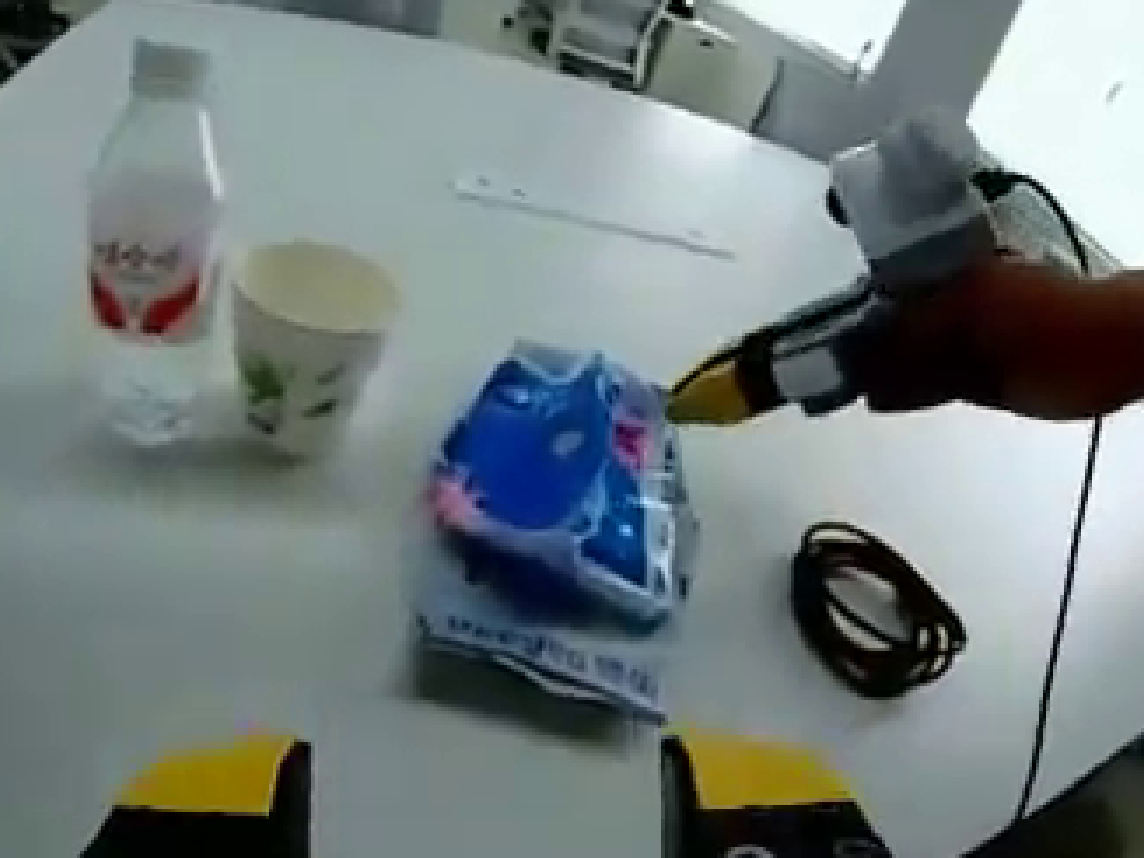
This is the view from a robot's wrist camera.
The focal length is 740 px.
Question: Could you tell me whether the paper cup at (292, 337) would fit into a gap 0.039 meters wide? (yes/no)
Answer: No

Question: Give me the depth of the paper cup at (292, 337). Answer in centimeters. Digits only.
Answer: 27.4

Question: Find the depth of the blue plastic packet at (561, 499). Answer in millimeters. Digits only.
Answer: 313

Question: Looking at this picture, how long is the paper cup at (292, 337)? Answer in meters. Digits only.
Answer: 0.089

